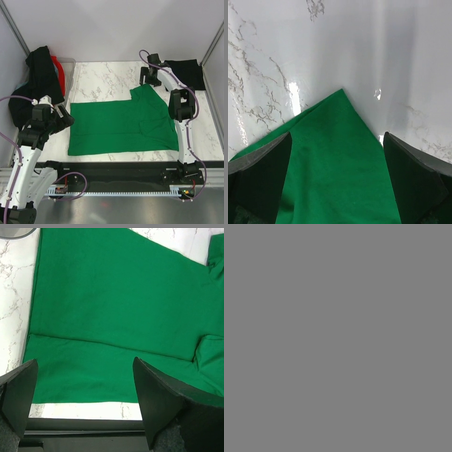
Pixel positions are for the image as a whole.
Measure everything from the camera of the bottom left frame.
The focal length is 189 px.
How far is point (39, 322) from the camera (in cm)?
29.9
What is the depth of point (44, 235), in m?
0.284
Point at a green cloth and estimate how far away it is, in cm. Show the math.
Pixel: (122, 310)
Edges: (127, 402), (139, 234)
Apparent size = sqrt((139 - 127)**2 + (402 - 234)**2) = 168 px
Actual size ~ 33.2 cm
Depth = focal length * actual size / apparent size = 189 * 33.2 / 168 = 37.4 cm
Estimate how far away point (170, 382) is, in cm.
9.4
